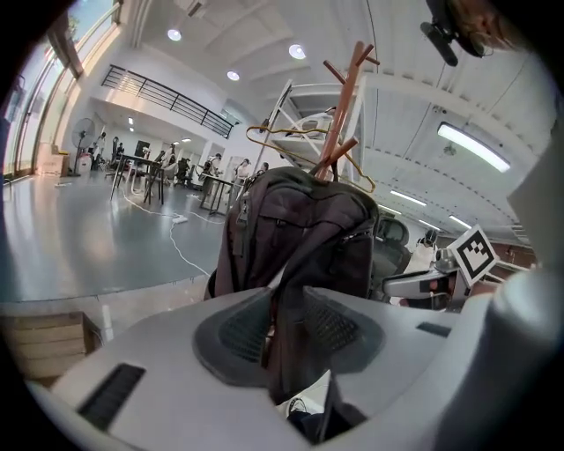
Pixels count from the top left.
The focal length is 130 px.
Relative to the camera, point (166, 237) sits at a depth of 1118 millimeters.
Relative to the camera, point (180, 198) sits at a depth of 2620 millimeters.
Looking at point (201, 262) and point (204, 134), the one further back is point (204, 134).
The direct distance between point (204, 134) and point (180, 198) works out to 3730 millimeters.
The z-distance from the camera to point (279, 146) is 980 millimeters.
